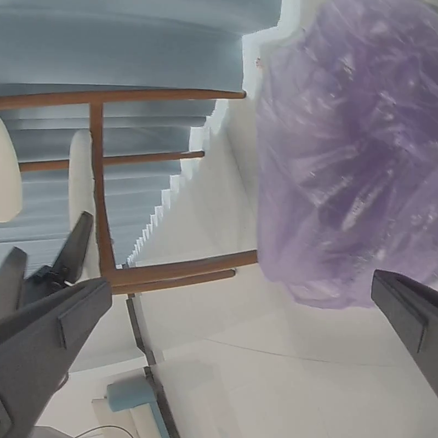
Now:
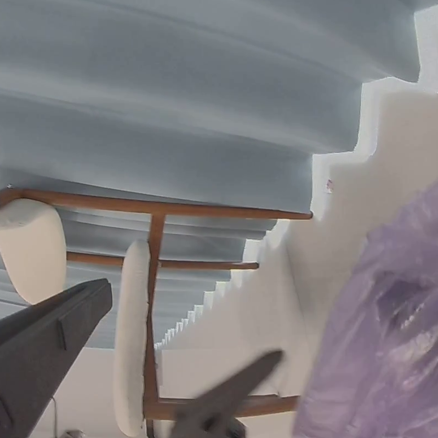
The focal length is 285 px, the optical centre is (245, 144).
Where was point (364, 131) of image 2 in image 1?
[286, 7]
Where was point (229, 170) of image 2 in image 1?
[159, 52]
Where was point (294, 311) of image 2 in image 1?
[239, 188]
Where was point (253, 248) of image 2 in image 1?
[197, 136]
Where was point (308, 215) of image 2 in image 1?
[242, 94]
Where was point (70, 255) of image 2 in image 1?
[22, 166]
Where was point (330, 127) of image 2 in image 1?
[251, 2]
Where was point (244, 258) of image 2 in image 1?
[190, 147]
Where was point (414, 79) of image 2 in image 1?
out of view
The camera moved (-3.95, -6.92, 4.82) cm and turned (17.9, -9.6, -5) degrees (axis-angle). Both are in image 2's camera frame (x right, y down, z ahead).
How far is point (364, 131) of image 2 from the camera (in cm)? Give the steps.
Same point in image 1: (286, 7)
Lens distortion: too large to triangulate
Depth: about 59.0 cm
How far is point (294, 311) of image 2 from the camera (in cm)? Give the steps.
Same point in image 1: (239, 188)
Lens distortion: too large to triangulate
Depth: about 69.7 cm
